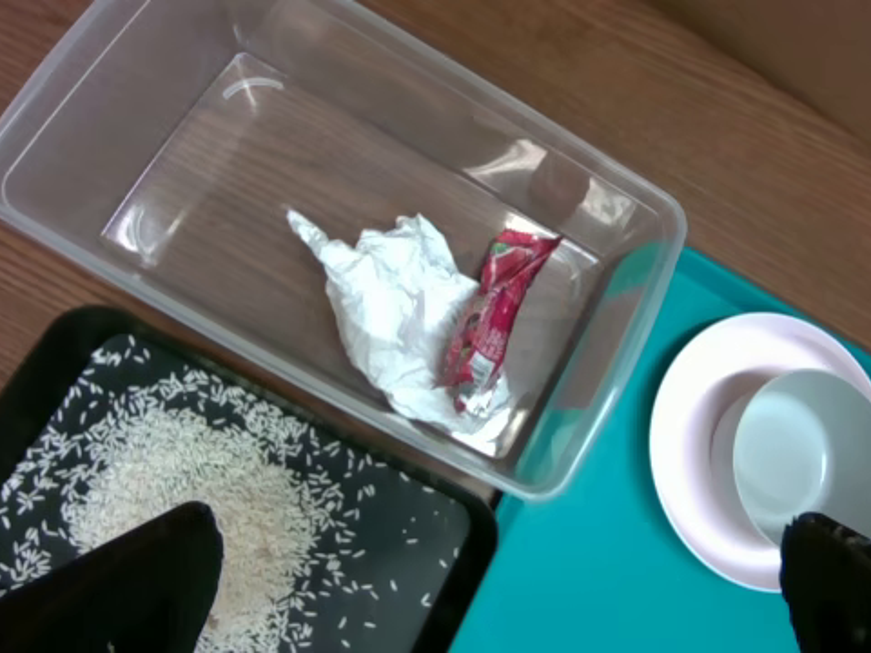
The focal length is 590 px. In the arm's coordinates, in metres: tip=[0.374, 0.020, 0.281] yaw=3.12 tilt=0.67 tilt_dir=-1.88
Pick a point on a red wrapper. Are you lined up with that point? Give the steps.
Red wrapper: at (521, 251)
Going straight down, the gripper lands at: (401, 463)
Gap right in the picture ≈ 0.072 m
Gap up in the picture ≈ 0.139 m
Picture right, in the arm's axes = (cos(yaw), sin(yaw)) = (cos(3.12), sin(3.12)) = (-1.000, 0.022)
Picture up, in the arm's axes = (-sin(yaw), cos(yaw)) = (-0.022, -1.000)
Move = gap right * picture right + gap up * picture up = 0.072 * (-1.000, 0.022) + 0.139 * (-0.022, -1.000) = (-0.075, -0.137) m
Target = tip + move = (0.374, 0.020) + (-0.075, -0.137) = (0.299, -0.117) m
Length of the move = sqrt((-0.075)^2 + (-0.137)^2) = 0.156 m
Lined up (within 0.02 m)? 0.156 >= 0.02, so no
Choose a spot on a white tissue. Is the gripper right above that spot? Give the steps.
White tissue: at (400, 291)
Going straight down, the gripper lands at: (401, 463)
Gap right in the picture ≈ -0.007 m
Gap up in the picture ≈ 0.101 m
Picture right, in the arm's axes = (cos(yaw), sin(yaw)) = (cos(3.12), sin(3.12)) = (-1.000, 0.022)
Picture up, in the arm's axes = (-sin(yaw), cos(yaw)) = (-0.022, -1.000)
Move = gap right * picture right + gap up * picture up = -0.007 * (-1.000, 0.022) + 0.101 * (-0.022, -1.000) = (0.005, -0.101) m
Target = tip + move = (0.374, 0.020) + (0.005, -0.101) = (0.379, -0.081) m
Length of the move = sqrt(0.005^2 + (-0.101)^2) = 0.101 m
Lined up (within 0.02 m)? 0.101 >= 0.02, so no
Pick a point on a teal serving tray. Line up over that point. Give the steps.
Teal serving tray: at (597, 586)
Going straight down, the gripper lands at: (401, 463)
Gap right in the picture ≈ 0.130 m
Gap up in the picture ≈ -0.078 m
Picture right, in the arm's axes = (cos(yaw), sin(yaw)) = (cos(3.12), sin(3.12)) = (-1.000, 0.022)
Picture up, in the arm's axes = (-sin(yaw), cos(yaw)) = (-0.022, -1.000)
Move = gap right * picture right + gap up * picture up = 0.130 * (-1.000, 0.022) + (-0.078) * (-0.022, -1.000) = (-0.128, 0.081) m
Target = tip + move = (0.374, 0.020) + (-0.128, 0.081) = (0.246, 0.101) m
Length of the move = sqrt((-0.128)^2 + 0.081^2) = 0.151 m
Lined up before the move (within 0.02 m)? 0.151 >= 0.02, so no
